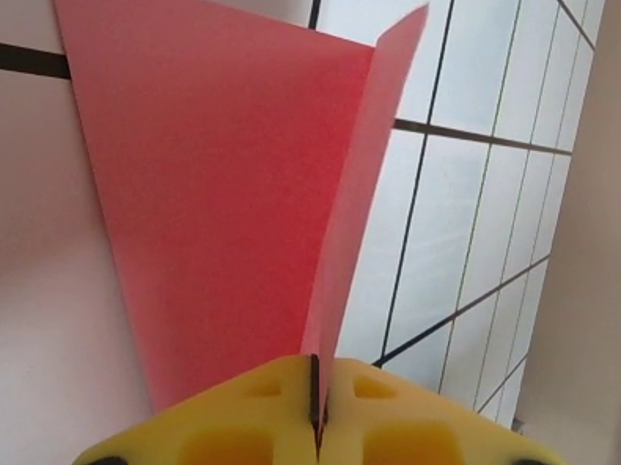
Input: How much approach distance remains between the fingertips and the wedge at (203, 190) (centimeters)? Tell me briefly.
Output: 4.1 cm from the fingertips.
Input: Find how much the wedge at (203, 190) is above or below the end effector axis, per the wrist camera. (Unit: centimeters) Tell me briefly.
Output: Around 1.1 cm up, I think.
